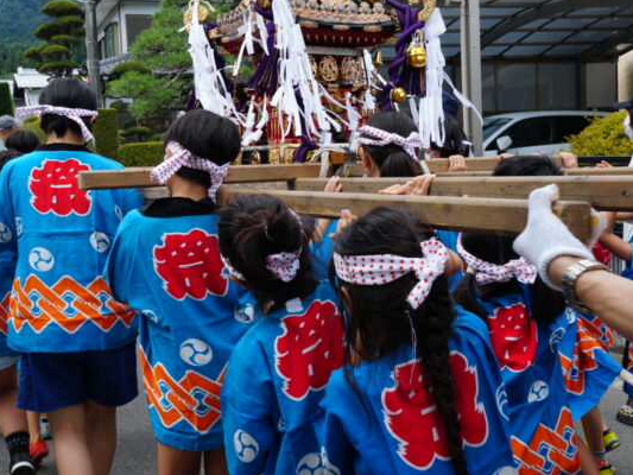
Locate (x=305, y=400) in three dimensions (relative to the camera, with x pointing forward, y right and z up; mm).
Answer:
(2164, -32, -488)

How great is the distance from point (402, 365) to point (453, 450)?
0.24 meters

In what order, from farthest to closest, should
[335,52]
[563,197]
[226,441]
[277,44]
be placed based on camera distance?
[335,52]
[277,44]
[226,441]
[563,197]

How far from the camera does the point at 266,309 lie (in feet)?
7.40

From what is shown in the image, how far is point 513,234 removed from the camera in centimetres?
151

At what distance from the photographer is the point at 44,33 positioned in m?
24.4

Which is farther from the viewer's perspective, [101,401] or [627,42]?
[627,42]

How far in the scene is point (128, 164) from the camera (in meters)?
15.4

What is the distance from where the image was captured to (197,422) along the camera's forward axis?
264 cm

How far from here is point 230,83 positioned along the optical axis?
6.12 meters

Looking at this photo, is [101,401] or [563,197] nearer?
[563,197]

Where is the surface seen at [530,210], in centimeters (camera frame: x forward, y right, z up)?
(138, 41, 5)

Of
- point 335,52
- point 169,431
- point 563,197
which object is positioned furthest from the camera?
point 335,52

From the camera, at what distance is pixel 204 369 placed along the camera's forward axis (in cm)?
264

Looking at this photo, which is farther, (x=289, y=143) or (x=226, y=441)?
(x=289, y=143)

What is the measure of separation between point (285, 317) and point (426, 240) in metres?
0.57

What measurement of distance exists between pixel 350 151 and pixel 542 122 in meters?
10.7

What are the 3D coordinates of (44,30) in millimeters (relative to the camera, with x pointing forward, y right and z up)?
(24186, -9071, 6913)

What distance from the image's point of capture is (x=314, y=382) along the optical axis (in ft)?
7.27

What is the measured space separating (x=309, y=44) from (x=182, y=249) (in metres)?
3.15

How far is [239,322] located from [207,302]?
15 centimetres

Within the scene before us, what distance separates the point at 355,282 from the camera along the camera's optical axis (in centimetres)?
183

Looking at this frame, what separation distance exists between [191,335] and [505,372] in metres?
1.11
